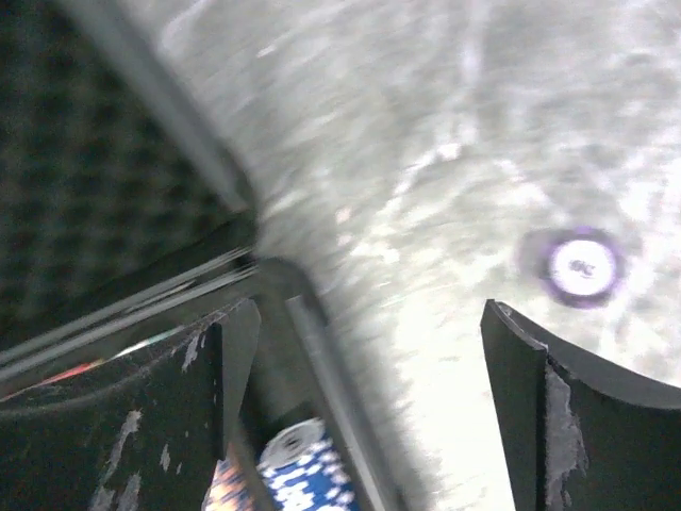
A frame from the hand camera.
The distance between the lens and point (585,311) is 272 mm.
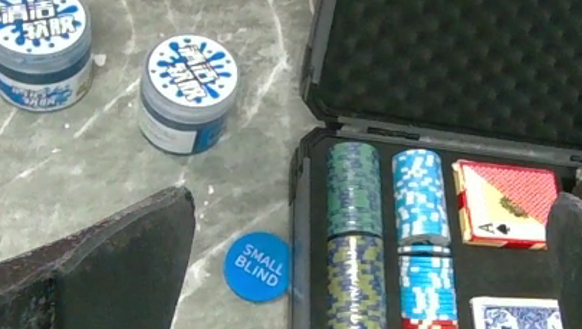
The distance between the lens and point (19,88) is 446 mm.
